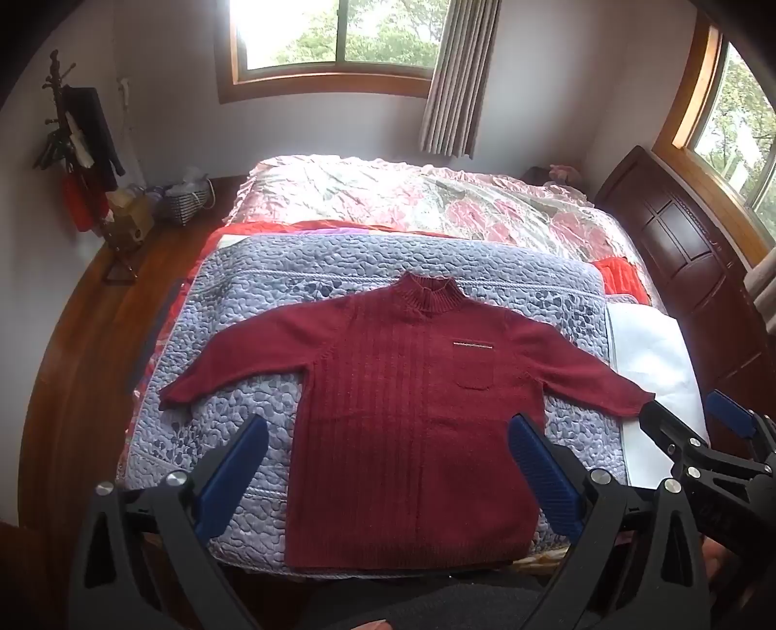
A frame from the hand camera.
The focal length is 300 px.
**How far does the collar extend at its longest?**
roughly 16.5 cm

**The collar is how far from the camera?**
roughly 66.4 cm

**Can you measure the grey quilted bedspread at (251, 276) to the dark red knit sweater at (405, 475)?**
roughly 56.2 cm

